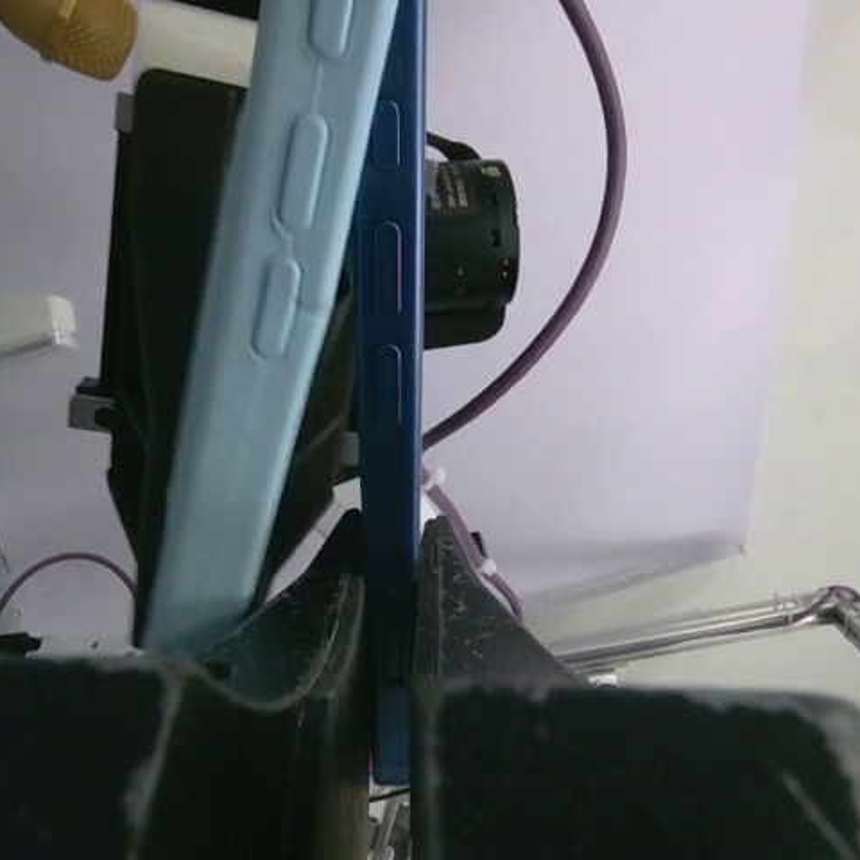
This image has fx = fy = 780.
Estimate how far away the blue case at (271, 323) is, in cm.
9.3
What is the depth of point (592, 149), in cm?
73.4
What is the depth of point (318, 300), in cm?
9.6
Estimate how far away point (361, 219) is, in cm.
10.0
